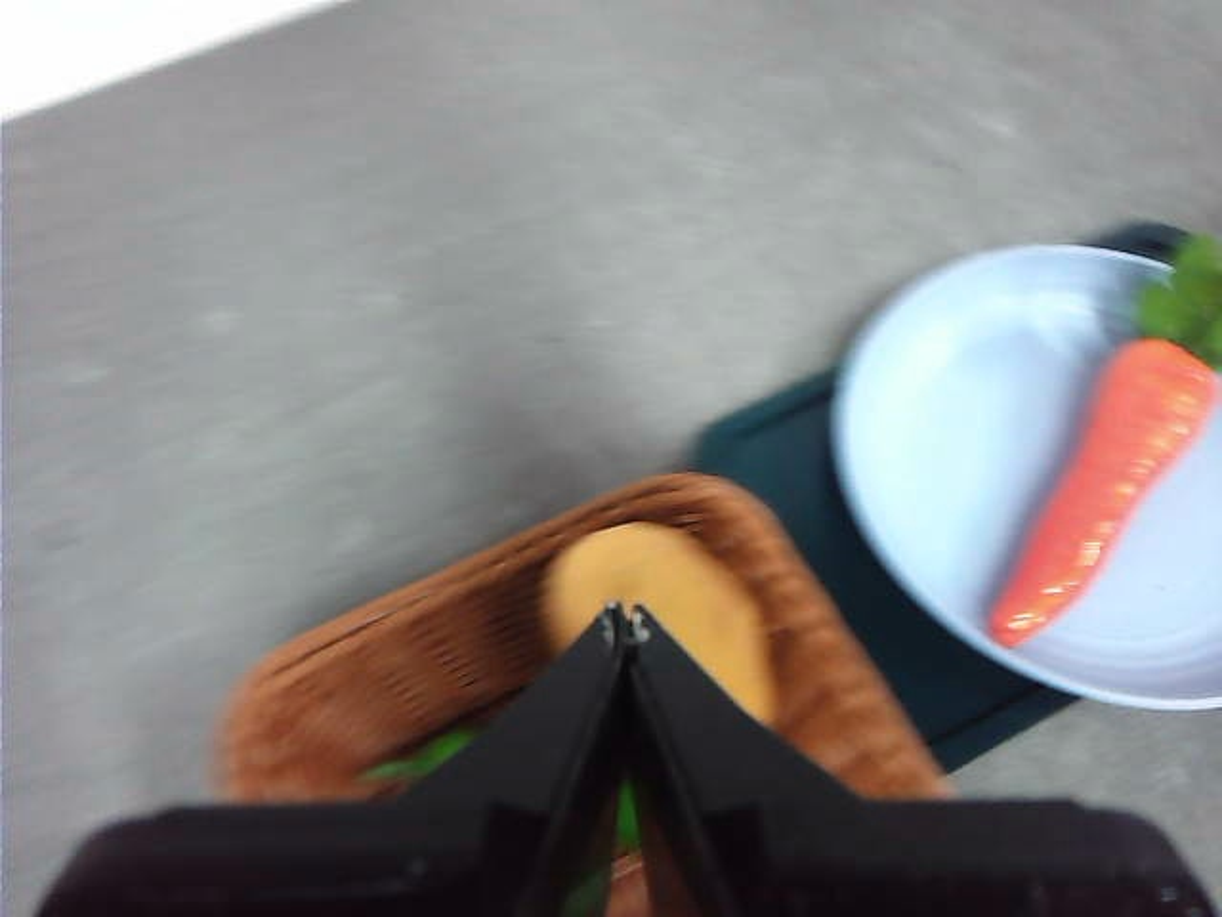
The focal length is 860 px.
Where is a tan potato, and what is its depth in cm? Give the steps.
Position in the image: (652, 564)
Opposite edges: (551, 567), (766, 641)
Size in pixels = sqrt((766 - 551)^2 + (641 - 567)^2) = 227 px
Real size: about 7.9 cm
Distance = focal length * real size / size in pixels = 860 * 7.9 / 227 = 29.9 cm
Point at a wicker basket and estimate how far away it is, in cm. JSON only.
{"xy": [440, 650], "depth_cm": 31.8}
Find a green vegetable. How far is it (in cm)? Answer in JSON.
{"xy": [1180, 306], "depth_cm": 35.4}
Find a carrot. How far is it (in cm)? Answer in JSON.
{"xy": [1156, 390], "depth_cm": 34.0}
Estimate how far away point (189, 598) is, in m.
0.373
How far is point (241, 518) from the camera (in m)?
0.389
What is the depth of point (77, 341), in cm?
44.3
